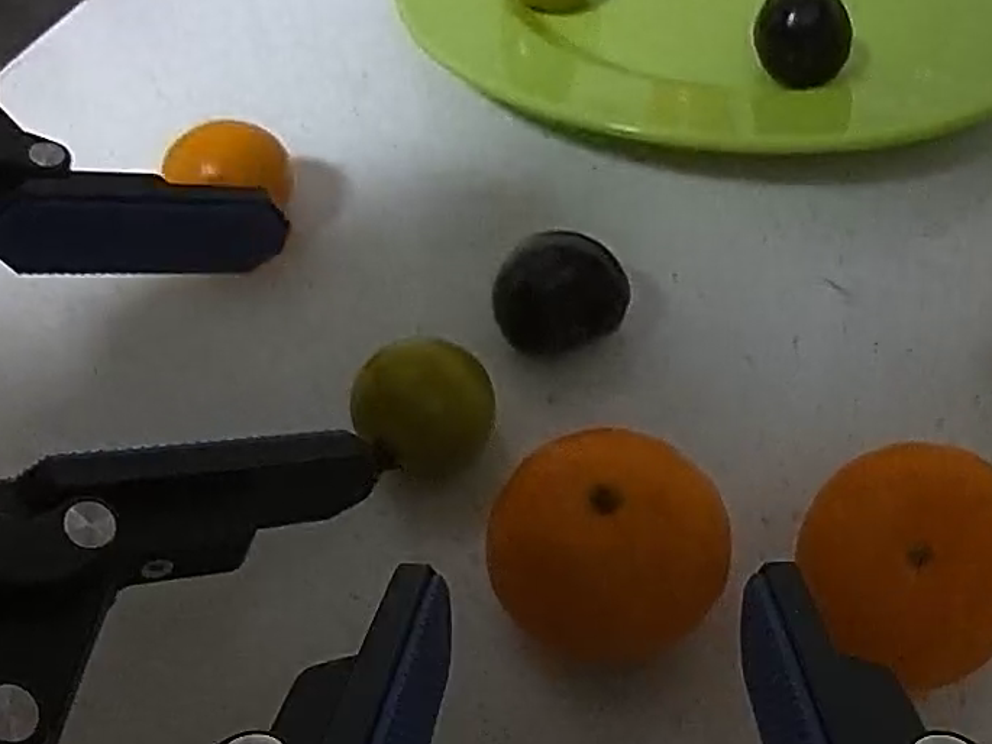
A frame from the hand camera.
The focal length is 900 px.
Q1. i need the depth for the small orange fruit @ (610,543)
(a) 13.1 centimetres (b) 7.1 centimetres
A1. (a)

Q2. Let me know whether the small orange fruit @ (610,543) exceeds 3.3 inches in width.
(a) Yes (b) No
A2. (b)

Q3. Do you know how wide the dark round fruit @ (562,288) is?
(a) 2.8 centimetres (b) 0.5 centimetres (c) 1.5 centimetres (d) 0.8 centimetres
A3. (a)

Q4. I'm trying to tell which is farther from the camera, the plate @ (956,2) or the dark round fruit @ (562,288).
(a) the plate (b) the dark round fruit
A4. (a)

